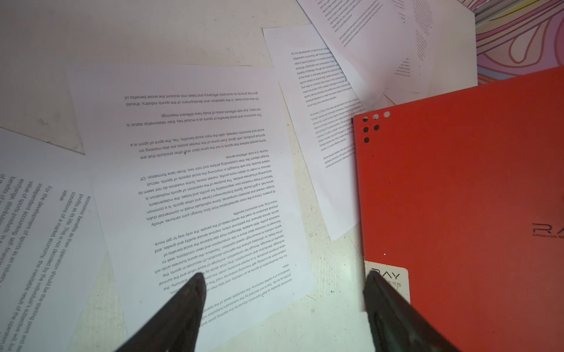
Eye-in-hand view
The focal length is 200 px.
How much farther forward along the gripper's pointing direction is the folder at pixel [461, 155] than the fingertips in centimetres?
14.5

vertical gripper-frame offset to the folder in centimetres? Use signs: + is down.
-0.4

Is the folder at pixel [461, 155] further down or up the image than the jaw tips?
up

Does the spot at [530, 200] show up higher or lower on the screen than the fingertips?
higher

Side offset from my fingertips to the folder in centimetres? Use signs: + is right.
20.5

